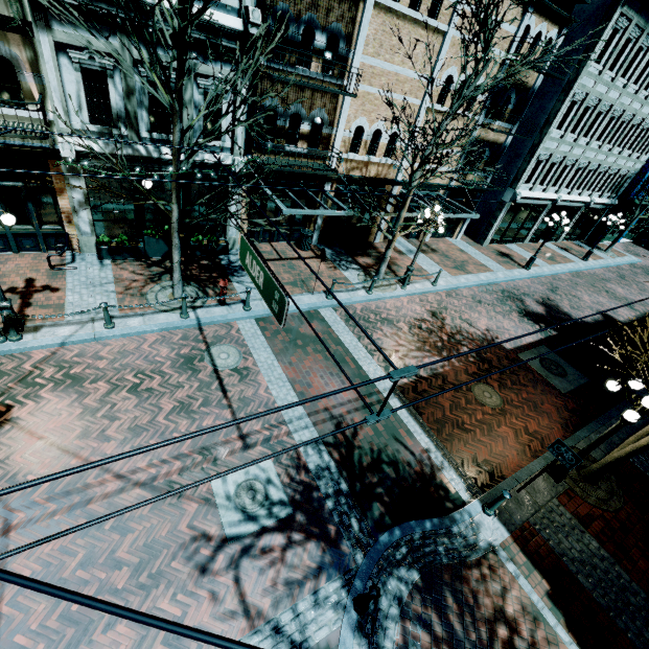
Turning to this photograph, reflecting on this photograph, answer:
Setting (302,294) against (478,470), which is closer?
(478,470)

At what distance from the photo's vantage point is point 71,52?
8620mm

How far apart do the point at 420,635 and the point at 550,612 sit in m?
2.74

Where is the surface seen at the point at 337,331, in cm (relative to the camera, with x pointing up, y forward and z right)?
(-26, 1184, 44)

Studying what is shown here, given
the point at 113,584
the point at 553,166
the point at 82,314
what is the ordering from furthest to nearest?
1. the point at 553,166
2. the point at 82,314
3. the point at 113,584

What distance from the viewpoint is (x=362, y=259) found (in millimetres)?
16542

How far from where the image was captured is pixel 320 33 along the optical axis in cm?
1116

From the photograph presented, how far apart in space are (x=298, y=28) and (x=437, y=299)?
1138 centimetres

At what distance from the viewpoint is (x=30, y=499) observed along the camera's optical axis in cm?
606

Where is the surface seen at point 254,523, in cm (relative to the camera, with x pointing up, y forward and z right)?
(-390, 659, -138)

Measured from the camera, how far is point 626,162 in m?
24.5

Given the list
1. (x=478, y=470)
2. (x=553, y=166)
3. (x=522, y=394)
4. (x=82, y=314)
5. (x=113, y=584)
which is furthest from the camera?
(x=553, y=166)

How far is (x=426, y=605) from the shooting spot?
6.21 meters

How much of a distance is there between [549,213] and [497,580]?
25.1 meters

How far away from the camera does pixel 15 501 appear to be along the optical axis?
599cm

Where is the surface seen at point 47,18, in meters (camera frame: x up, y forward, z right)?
(7.42, 8.03, -6.71)

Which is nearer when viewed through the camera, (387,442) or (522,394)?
(387,442)

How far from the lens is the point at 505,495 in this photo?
7.24 meters

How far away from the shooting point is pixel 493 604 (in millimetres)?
6376

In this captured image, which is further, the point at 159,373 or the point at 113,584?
the point at 159,373

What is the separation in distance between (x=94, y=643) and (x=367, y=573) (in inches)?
173

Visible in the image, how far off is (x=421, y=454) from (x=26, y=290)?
39.9ft

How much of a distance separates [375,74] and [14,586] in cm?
1714
